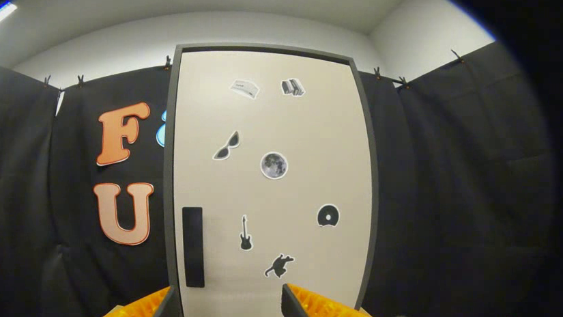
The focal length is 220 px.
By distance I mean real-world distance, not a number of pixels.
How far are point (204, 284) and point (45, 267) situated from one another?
3.201 feet

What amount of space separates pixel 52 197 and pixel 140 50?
3.545 feet

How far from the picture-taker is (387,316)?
78.1 cm

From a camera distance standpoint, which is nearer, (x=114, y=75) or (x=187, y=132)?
(x=187, y=132)

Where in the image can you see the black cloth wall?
(10,214)

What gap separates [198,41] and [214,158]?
1.20 m

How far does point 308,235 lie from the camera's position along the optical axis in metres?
0.35

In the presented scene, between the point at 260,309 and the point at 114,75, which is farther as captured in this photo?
the point at 114,75

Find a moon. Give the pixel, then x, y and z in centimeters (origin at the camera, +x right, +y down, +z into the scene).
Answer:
(274, 165), at (-1.1, 1.3, 35.9)

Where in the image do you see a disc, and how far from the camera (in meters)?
(328,216), 0.367 meters

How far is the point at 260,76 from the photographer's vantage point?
0.39m

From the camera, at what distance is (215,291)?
0.30 metres

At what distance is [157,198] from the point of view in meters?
0.74

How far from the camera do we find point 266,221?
0.34m

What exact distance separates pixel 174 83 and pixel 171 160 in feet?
0.54

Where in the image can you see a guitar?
(243,236)

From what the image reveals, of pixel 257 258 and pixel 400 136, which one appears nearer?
pixel 257 258

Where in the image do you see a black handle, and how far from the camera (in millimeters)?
(193, 247), 277 millimeters

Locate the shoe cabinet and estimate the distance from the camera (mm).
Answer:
(273, 214), 344 mm

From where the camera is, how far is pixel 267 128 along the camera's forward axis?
0.37 m

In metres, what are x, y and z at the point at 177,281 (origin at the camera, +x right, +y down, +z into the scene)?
(-0.160, 0.227, 0.279)

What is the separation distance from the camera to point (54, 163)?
65.0 centimetres

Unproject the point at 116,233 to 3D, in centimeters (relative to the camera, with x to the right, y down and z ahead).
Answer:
(-65.4, 33.0, 66.7)
